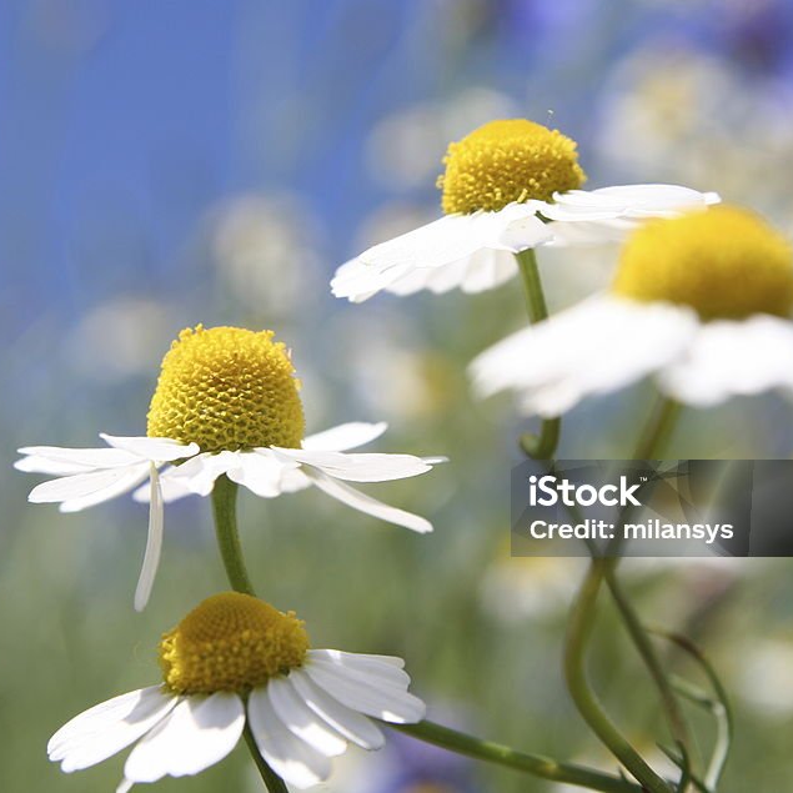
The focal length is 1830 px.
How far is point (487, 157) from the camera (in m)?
0.110
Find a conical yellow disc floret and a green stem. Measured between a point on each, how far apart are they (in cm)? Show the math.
Conical yellow disc floret: pixel (712, 265), depth ≈ 9.2 cm
Green stem: pixel (536, 315), depth ≈ 10.3 cm
Offset in the image plane ≈ 0.8 cm
Depth offset = 10.3 - 9.2 = 1.1 cm
Straight-line distance = √(offset in the image plane² + depth offset²) = √(0.8² + 1.1²) = 1.4 cm
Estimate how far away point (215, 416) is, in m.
0.104
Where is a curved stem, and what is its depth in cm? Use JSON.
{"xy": [616, 588], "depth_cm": 9.4}
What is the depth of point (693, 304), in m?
0.092
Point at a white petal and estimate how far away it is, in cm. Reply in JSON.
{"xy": [583, 352], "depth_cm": 8.9}
